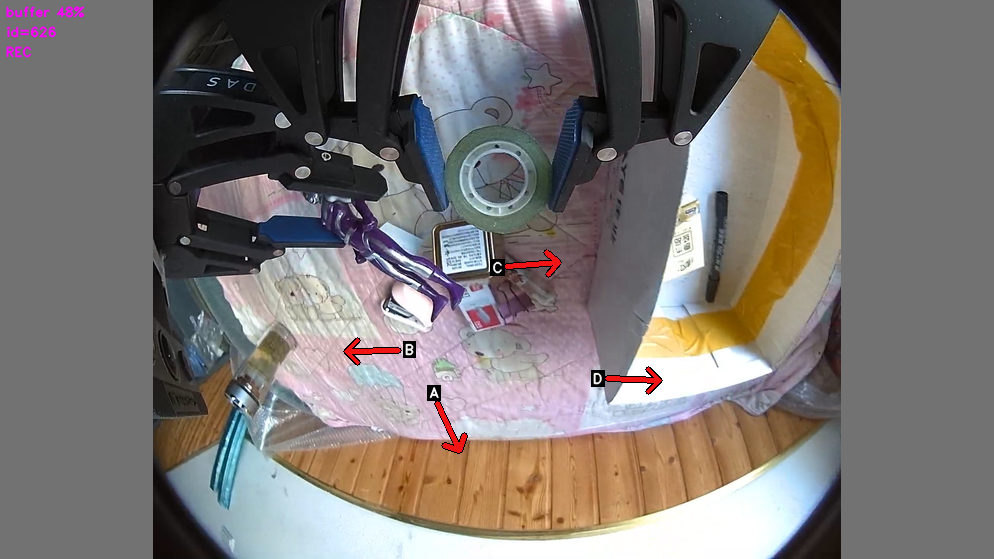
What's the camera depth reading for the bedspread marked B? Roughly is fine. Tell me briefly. Around 38 centimetres.
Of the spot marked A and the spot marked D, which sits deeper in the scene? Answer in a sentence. The spot marked A lies farther out.
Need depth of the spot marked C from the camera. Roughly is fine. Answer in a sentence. It's roughly 26 centimetres from the lens.
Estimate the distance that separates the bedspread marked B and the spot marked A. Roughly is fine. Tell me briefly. Approximately 38 centimetres.
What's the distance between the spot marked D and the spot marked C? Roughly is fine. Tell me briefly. Around 15 centimetres.
